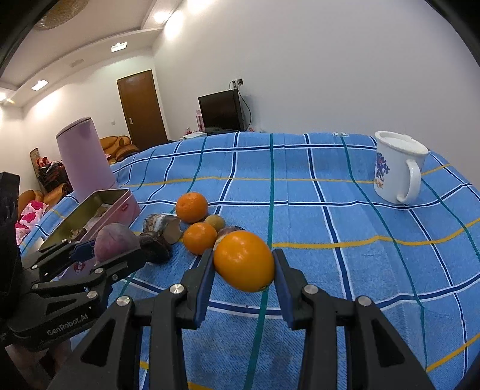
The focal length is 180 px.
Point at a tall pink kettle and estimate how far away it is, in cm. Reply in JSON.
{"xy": [87, 167], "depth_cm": 34.0}
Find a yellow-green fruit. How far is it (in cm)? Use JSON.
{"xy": [214, 220], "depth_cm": 22.1}
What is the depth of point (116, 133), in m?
3.29
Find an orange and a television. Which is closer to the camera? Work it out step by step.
Orange: at (242, 257), depth ≈ 10.0 cm
Television: at (220, 109), depth ≈ 180.7 cm
Compare the depths: 10.0 < 180.7
Closer: orange
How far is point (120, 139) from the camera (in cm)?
304.3
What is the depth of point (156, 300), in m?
0.07
